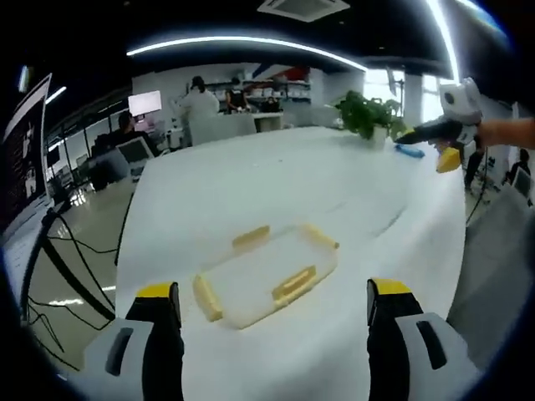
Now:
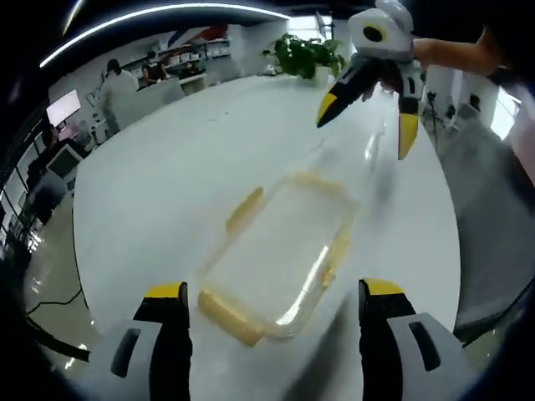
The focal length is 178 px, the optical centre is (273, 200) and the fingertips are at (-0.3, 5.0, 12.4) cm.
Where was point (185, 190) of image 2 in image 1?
[221, 211]
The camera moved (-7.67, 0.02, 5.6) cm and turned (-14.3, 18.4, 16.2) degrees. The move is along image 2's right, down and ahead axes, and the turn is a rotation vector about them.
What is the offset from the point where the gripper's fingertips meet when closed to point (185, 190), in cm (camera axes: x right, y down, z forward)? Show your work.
In image 1: (221, 211)
Lens distortion: too large to triangulate
Depth by eye ~ 24.2 cm
Right of the camera ~ -13.0 cm
Down from the camera ~ -1.5 cm
From the fingertips = (right, down, depth) - fingertips = (-13.0, -1.5, 24.2) - (-0.3, 5.0, 12.4) = (-12.7, -6.5, 11.8) cm
Between the fingers? no
